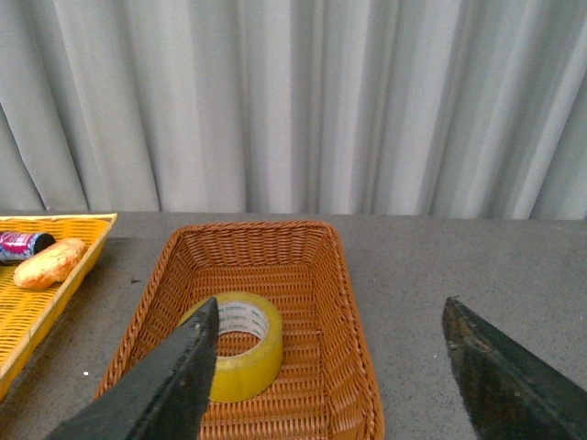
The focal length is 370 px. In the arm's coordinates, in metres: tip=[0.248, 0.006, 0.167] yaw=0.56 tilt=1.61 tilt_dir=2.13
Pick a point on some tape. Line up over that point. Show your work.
Tape: pixel (252, 367)
Where the gripper would land: below the image
Error right in the image ≈ -0.050 m
Error up in the image ≈ 0.163 m
Image right, in the arm's axes = (cos(yaw), sin(yaw)) = (cos(0.56), sin(0.56)) = (0.847, 0.531)
Image up, in the arm's axes = (-sin(yaw), cos(yaw)) = (-0.531, 0.847)
Move = error right × image right + error up × image up = -0.050 × (0.847, 0.531) + 0.163 × (-0.531, 0.847) = (-0.129, 0.112) m
Goal = tip + move = (0.248, 0.006) + (-0.129, 0.112) = (0.119, 0.118) m
Length of the move = √((-0.129)² + 0.112²) = 0.171 m
Lined up before the move (within 0.02 m)? 0.171 ≥ 0.02, so no
